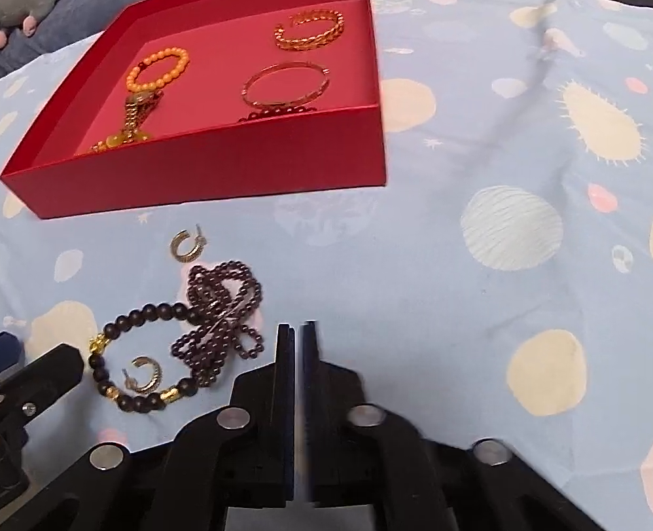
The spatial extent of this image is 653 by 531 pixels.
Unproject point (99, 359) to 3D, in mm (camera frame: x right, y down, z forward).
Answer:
(-109, 48, 171)

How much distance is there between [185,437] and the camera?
71 millimetres

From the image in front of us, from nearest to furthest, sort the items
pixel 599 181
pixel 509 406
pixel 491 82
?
pixel 509 406 → pixel 599 181 → pixel 491 82

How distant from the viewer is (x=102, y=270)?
0.201 m

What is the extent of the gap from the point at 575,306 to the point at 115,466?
0.167 meters

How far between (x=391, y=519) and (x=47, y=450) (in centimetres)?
18.2

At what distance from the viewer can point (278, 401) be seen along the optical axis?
0.088 meters

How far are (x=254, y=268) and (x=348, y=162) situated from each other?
0.216ft

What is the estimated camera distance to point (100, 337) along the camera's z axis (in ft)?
0.581

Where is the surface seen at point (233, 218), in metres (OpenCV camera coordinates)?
(-0.047, -0.024, 0.203)

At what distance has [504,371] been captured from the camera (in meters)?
0.141

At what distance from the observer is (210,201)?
213 millimetres

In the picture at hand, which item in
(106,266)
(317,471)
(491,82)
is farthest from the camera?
(491,82)

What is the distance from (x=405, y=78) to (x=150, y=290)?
0.661 feet

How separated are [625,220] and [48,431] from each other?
304 mm

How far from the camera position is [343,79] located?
0.819 ft

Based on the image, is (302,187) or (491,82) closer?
(302,187)

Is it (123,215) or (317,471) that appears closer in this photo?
(317,471)

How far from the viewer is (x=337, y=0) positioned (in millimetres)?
316

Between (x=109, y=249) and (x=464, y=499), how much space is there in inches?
8.40

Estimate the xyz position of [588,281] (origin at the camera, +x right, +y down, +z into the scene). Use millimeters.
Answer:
(114, 9, 150)

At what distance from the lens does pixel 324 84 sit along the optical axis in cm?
24.7

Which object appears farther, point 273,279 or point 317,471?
point 273,279
